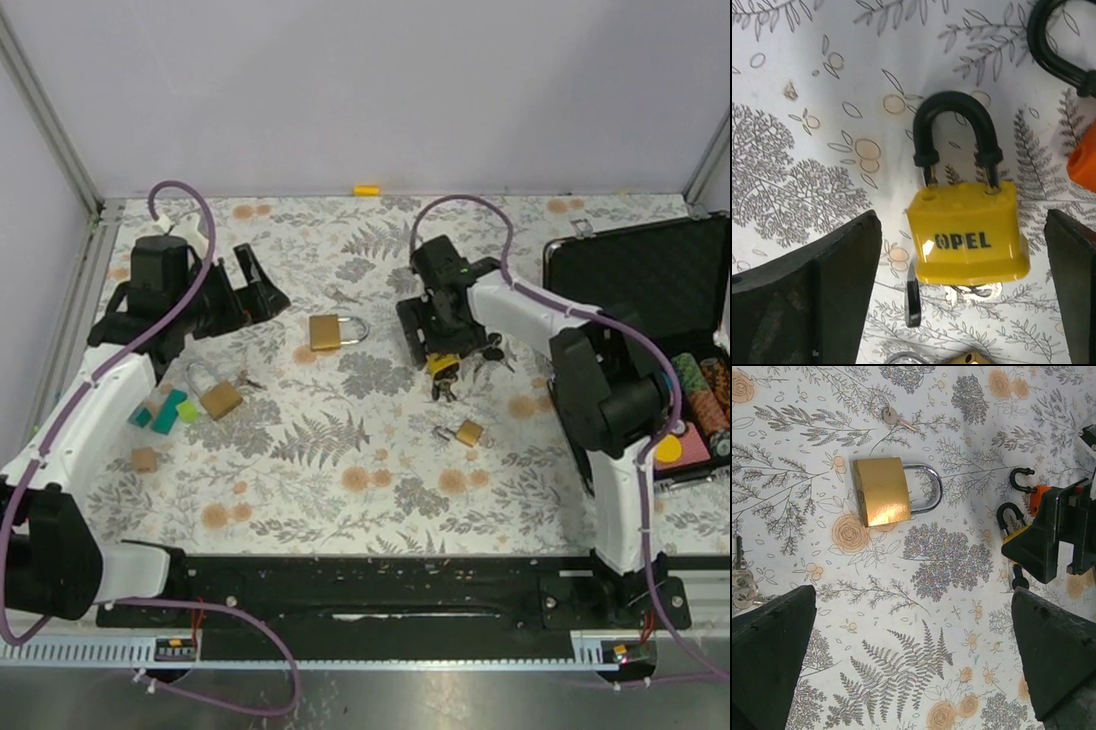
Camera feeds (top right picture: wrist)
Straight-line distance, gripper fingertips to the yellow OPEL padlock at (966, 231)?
Around 0.5 inches to the yellow OPEL padlock at (966, 231).

